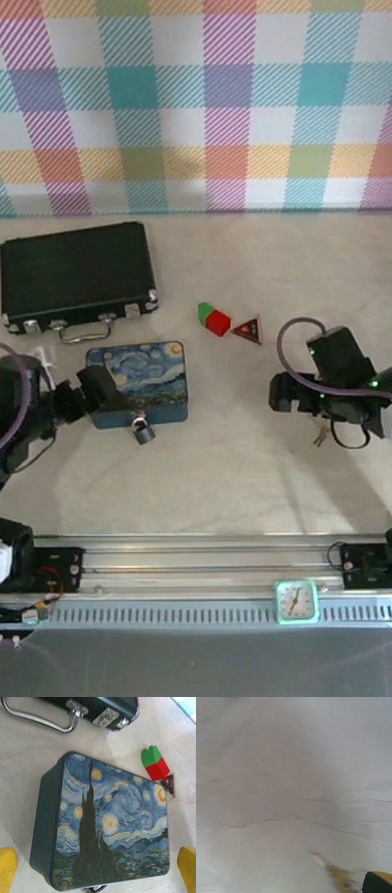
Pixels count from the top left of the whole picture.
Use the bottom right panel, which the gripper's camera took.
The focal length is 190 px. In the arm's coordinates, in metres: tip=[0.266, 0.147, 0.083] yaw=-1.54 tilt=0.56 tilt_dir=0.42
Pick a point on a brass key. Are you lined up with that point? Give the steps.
Brass key: pixel (339, 882)
Going straight down, the gripper lands at: (290, 856)
Offset right in the image ≈ 0.040 m
Offset up in the image ≈ -0.019 m
Image right, in the arm's axes = (cos(yaw), sin(yaw)) = (cos(-1.54), sin(-1.54)) = (0.031, -1.000)
Image up, in the arm's axes = (-sin(yaw), cos(yaw)) = (1.000, 0.031)
Move = offset right × image right + offset up × image up = 0.040 × (0.031, -1.000) + (-0.019) × (1.000, 0.031) = (-0.018, -0.041) m
Goal = tip + move = (0.266, 0.147) + (-0.018, -0.041) = (0.248, 0.106) m
Distance to move = √((-0.018)² + (-0.041)²) = 0.045 m
Lined up (within 0.02 m)? 0.045 ≥ 0.02, so no
